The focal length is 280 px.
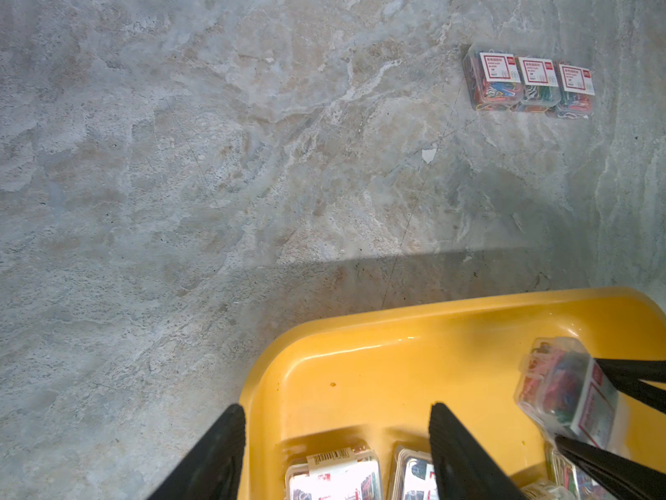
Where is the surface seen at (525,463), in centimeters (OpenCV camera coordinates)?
(17.3, 17.9, 24.6)

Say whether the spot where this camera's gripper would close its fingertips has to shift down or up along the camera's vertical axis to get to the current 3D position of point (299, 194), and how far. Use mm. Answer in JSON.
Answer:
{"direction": "up", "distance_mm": 100}

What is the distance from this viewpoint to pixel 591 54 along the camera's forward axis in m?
0.399

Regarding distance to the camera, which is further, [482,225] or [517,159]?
[517,159]

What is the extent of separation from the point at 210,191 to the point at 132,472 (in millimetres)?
204

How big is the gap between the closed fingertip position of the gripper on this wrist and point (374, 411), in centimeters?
15.7

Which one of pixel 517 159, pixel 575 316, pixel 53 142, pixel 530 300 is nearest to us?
pixel 530 300

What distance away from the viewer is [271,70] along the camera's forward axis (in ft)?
0.943

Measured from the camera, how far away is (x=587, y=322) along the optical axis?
0.888 feet

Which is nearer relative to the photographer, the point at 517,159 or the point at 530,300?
the point at 530,300

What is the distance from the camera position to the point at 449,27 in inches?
13.88

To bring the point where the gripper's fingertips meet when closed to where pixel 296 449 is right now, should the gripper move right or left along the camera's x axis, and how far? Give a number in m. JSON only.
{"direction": "left", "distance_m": 0.029}

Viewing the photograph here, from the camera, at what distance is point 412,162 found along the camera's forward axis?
29.9 cm

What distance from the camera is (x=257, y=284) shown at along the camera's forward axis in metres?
0.240

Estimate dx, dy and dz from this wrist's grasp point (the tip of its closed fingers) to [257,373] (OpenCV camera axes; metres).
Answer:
(-0.045, 0.015, 0.066)

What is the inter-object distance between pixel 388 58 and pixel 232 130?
19.4 cm

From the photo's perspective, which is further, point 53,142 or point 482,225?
point 482,225

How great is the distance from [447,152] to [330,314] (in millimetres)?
212

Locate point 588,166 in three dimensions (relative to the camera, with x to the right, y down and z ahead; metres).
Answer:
(0.323, -0.099, 0.351)

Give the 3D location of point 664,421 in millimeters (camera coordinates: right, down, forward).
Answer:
(282, 136, 232)

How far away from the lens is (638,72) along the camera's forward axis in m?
0.411

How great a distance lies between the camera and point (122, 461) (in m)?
0.195

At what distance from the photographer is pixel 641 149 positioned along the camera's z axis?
378 millimetres

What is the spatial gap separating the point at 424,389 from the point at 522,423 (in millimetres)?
103

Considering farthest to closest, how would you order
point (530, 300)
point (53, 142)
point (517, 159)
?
point (517, 159) → point (53, 142) → point (530, 300)

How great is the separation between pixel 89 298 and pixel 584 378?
0.339m

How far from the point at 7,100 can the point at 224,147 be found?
16.8 cm
